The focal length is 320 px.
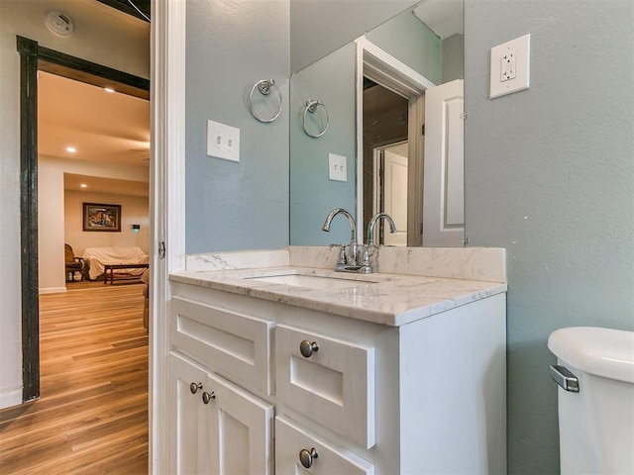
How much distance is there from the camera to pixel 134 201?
8383mm

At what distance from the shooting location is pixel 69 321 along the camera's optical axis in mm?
3479

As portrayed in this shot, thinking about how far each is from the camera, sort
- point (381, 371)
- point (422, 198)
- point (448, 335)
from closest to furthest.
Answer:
point (381, 371), point (448, 335), point (422, 198)

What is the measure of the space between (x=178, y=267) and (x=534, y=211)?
1069 mm

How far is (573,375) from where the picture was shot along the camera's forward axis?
1.93 ft

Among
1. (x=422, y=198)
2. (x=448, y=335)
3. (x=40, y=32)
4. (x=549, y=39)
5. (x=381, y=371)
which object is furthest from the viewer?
(x=40, y=32)

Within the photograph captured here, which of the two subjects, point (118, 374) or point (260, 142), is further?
point (118, 374)

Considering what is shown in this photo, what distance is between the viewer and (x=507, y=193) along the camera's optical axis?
857 mm

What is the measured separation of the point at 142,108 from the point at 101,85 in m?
1.47

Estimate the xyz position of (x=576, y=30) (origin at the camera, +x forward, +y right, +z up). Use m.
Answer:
(0.76, 0.60, 0.48)

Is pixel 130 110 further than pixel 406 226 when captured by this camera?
Yes

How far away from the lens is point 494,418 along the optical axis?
0.79 meters

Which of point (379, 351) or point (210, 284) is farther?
point (210, 284)

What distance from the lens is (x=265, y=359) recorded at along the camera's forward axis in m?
0.69

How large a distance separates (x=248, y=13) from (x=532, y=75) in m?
1.12

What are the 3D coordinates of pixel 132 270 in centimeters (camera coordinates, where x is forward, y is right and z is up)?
(714, -407, -73)

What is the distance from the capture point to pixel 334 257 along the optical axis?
1310 millimetres

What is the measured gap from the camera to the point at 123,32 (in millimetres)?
2227

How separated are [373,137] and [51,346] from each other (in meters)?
3.07

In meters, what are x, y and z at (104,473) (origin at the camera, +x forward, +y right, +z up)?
(1.26, -0.83, -0.92)

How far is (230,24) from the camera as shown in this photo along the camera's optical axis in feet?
4.23

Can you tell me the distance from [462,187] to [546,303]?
37 centimetres

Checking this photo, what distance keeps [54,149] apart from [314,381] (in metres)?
6.45
